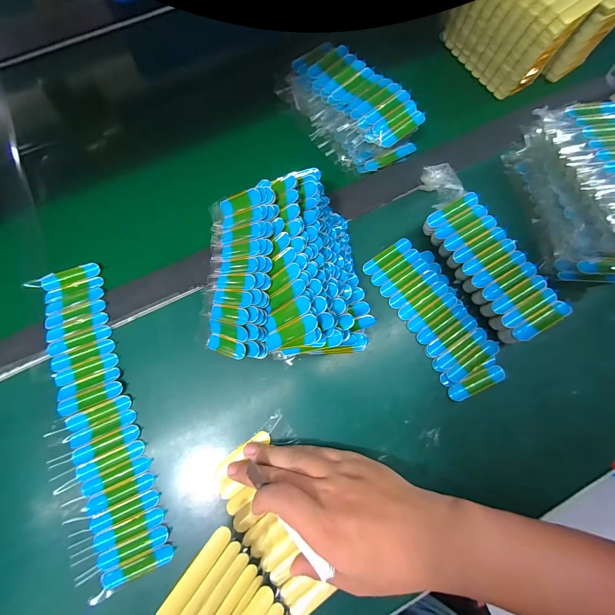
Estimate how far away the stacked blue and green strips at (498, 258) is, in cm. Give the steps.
Opposite edges: (449, 203), (541, 332)
Real size ≈ 16.8 cm
Apparent size = √((541 − 449)² + (332 − 203)²) = 158 px
Focal length ≈ 290 px
Depth = focal length × real size ÷ apparent size = 290 × 16.8 ÷ 158 = 30.8 cm
